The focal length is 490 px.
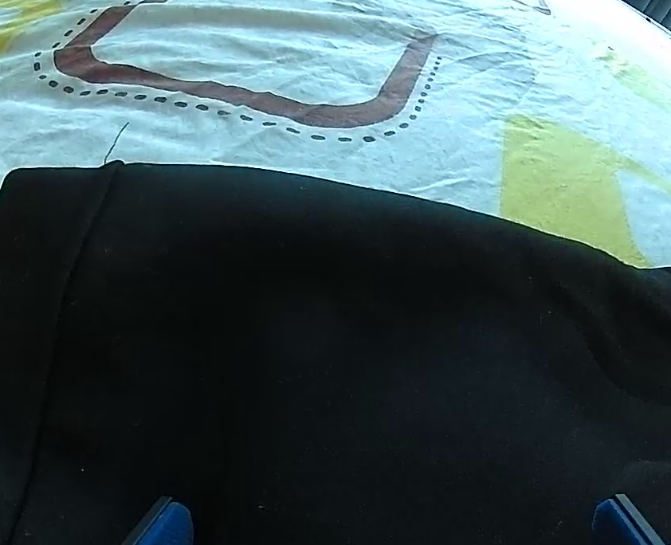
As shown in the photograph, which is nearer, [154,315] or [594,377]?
[154,315]

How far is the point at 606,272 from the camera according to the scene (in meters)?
0.173

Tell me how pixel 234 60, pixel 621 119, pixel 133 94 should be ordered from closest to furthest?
pixel 133 94
pixel 234 60
pixel 621 119

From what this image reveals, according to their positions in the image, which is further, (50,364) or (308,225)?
(308,225)

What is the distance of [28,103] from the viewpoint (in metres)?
0.203

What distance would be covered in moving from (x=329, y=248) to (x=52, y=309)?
8.0 cm

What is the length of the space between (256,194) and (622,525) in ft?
0.435

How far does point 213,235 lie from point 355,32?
0.248 meters

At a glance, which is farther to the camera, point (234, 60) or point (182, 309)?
point (234, 60)

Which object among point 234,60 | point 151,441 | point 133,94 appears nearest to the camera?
point 151,441

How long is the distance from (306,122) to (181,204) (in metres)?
0.107

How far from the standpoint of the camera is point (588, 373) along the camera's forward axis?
0.149 metres

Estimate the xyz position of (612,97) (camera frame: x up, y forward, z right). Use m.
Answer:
(0.186, 0.409, 0.262)

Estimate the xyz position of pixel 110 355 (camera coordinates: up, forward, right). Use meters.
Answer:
(-0.018, 0.113, -0.057)

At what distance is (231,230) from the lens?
140mm

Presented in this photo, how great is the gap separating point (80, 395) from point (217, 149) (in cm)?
12.7

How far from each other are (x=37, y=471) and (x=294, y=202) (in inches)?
4.10

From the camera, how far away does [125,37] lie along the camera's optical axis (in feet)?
0.849

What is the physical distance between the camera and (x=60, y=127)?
0.638ft

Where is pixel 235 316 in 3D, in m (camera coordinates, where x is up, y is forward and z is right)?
(-0.011, 0.126, -0.026)

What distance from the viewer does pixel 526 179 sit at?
24.7cm

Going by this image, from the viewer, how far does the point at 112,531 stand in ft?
0.300

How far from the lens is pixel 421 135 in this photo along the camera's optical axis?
24.6 centimetres
